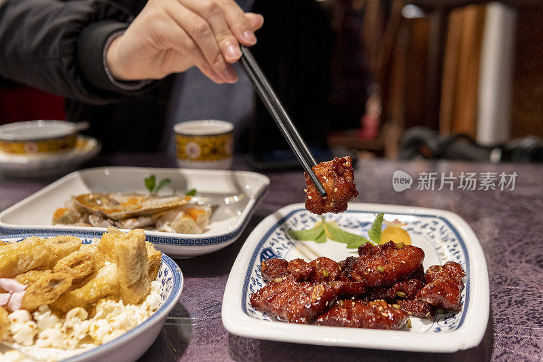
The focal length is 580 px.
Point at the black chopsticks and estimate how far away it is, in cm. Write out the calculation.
Location: (280, 116)
Edge pixels: (241, 45), (325, 195)
Span in the image = √((325 − 241)² + (195 − 45)²) = 172 px
True span ≈ 15.3 cm
Distance from the camera = focal length × true span ÷ span in the image = 580 × 15.3 ÷ 172 = 51.6 cm
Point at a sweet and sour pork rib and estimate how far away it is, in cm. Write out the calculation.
Location: (364, 315)
Edge pixels: (320, 316), (408, 316)
Span in the image = 408 − 320 = 88 px
True span ≈ 6.4 cm
Distance from the camera = focal length × true span ÷ span in the image = 580 × 6.4 ÷ 88 = 42.2 cm
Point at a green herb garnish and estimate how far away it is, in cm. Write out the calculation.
Location: (330, 234)
Edge pixels: (287, 231), (377, 243)
Span in the image = √((377 − 287)² + (243 − 231)²) = 91 px
True span ≈ 9.0 cm
Distance from the camera = focal length × true span ÷ span in the image = 580 × 9.0 ÷ 91 = 57.4 cm
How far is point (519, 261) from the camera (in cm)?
55.3
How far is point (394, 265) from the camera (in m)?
0.465
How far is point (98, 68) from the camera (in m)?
0.730
